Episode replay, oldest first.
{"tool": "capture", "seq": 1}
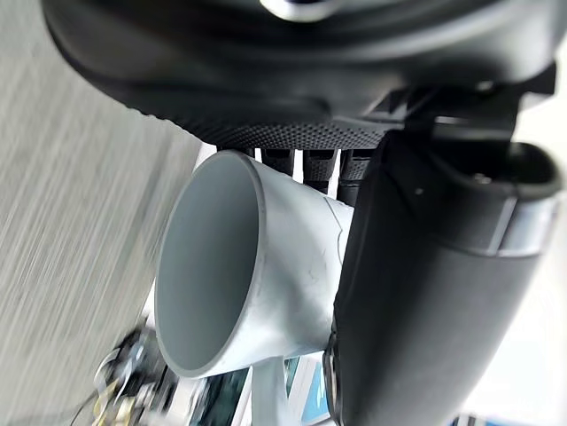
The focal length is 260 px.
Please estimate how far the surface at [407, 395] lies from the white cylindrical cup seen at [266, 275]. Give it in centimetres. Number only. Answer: 4.0
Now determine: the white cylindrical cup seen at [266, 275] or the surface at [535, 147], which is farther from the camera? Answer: white cylindrical cup seen at [266, 275]
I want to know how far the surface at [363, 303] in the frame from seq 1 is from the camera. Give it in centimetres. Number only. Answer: 5.4
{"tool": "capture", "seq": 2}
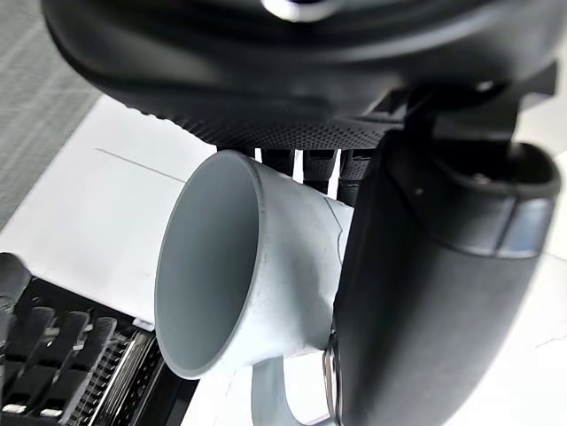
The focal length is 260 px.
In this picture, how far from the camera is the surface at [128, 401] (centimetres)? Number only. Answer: 66.1
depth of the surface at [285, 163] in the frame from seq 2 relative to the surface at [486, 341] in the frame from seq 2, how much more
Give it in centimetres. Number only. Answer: 7.9
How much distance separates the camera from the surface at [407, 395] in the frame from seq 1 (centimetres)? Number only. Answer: 5.0
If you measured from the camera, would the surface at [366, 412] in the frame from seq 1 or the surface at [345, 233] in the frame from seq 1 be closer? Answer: surface at [366, 412] in the frame from seq 1
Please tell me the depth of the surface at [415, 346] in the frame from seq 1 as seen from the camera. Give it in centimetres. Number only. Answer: 4.7
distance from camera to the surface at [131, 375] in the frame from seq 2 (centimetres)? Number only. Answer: 67.7
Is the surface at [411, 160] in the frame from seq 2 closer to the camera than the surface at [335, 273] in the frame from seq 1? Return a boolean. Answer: true
